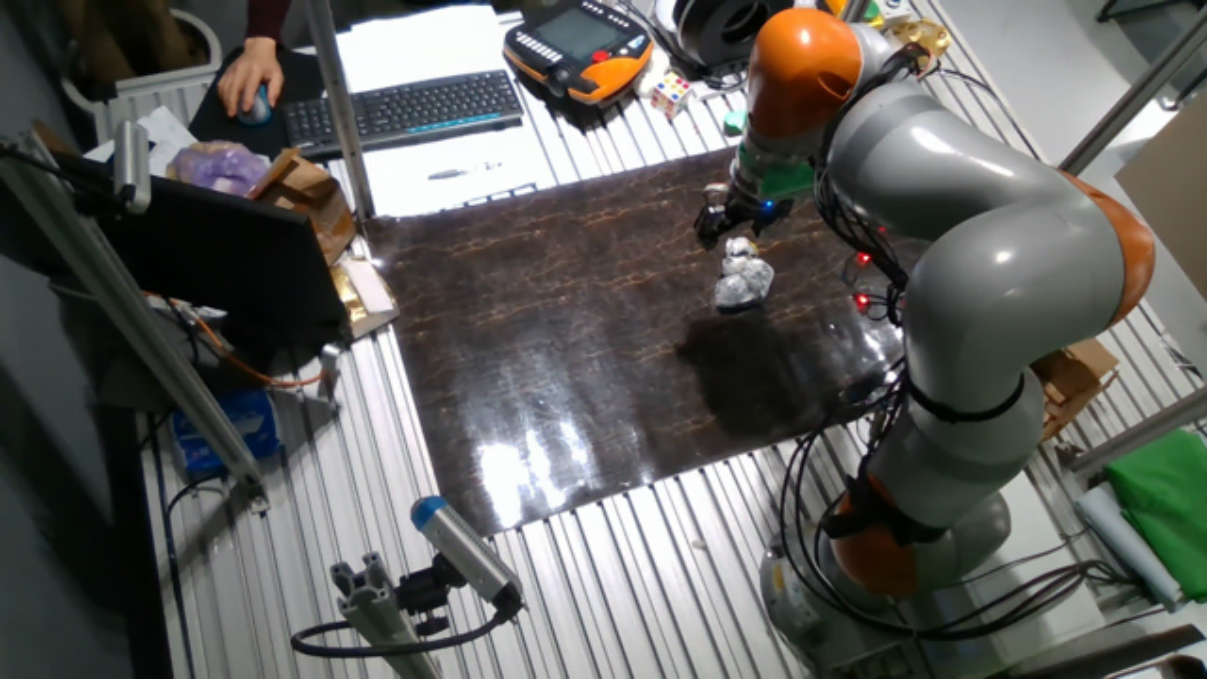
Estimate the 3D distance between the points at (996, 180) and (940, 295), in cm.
15.6
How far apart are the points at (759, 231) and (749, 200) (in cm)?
15.4
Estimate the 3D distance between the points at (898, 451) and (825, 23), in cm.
48.0
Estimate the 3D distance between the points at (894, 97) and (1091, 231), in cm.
24.5
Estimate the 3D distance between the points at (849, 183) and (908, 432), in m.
0.265
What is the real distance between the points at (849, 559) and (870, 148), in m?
0.454
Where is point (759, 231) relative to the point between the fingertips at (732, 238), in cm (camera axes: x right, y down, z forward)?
4.2, -1.2, 0.2
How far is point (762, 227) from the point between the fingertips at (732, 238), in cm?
4.9
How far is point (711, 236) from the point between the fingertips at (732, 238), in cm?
7.1
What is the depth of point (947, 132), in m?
0.821
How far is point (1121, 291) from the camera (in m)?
0.711
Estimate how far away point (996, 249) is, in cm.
70.6
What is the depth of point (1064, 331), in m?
0.712
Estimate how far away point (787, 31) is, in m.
0.953
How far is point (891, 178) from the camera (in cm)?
83.1
